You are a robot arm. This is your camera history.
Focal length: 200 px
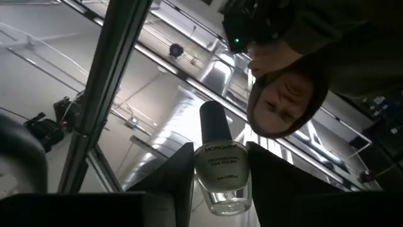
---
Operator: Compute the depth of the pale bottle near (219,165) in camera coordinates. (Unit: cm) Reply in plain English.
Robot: About 8.9 cm.
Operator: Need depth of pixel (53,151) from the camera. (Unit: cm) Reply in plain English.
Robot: Roughly 169.1 cm.
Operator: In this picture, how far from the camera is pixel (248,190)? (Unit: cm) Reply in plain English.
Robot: Around 9.2 cm.
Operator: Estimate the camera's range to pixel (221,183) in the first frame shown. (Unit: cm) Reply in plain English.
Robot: 8.8 cm, roughly.
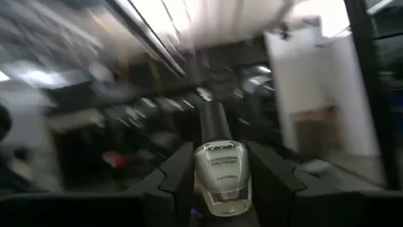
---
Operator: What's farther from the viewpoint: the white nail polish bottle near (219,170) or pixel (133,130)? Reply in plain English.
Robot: Pixel (133,130) is farther.
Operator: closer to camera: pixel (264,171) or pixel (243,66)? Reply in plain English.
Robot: It's pixel (264,171).
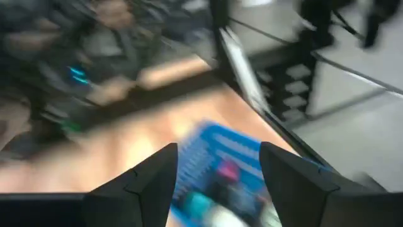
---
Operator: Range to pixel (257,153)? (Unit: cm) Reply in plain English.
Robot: Pixel (257,153) sits about 22.9 cm away.
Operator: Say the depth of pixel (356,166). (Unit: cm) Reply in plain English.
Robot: About 123.3 cm.
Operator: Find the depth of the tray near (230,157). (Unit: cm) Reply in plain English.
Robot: Looks like 26.6 cm.
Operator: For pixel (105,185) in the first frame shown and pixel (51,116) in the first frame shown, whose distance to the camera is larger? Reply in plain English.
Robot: Pixel (51,116) in the first frame shown sits farther back.
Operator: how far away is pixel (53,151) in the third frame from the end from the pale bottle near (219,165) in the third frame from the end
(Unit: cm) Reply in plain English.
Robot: It's about 205.5 cm.
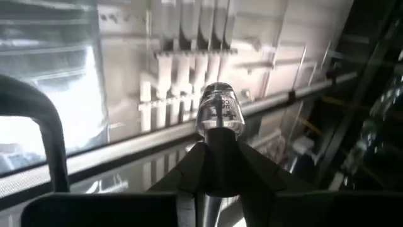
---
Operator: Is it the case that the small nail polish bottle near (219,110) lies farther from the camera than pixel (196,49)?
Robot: nope
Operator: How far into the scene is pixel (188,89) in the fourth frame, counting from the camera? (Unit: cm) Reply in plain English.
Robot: Somewhere near 172.3 cm.
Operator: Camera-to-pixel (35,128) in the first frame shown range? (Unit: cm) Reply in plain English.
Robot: Close to 159.7 cm.
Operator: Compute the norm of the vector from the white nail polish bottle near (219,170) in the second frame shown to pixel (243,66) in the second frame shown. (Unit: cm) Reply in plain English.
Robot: Just about 462.9 cm.
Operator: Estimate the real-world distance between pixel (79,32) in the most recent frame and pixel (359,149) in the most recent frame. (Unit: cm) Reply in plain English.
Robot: Close to 506.1 cm.
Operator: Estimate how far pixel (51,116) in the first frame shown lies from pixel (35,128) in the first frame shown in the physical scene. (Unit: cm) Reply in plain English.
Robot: Around 15.1 cm.
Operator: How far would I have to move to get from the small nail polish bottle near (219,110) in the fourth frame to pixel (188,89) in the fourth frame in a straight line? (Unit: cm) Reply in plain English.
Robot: My estimate is 163.5 cm.
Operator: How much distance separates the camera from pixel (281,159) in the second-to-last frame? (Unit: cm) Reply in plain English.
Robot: Approximately 8.3 cm.
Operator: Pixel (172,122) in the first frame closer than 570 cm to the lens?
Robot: yep
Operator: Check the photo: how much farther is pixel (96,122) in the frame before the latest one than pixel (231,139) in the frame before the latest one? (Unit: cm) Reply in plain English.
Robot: It's 14.1 cm farther away.
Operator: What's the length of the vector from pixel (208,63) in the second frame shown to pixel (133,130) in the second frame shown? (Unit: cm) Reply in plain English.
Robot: It comes to 219.4 cm.
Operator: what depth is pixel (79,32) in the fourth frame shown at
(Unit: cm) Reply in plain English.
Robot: Approximately 108.0 cm.
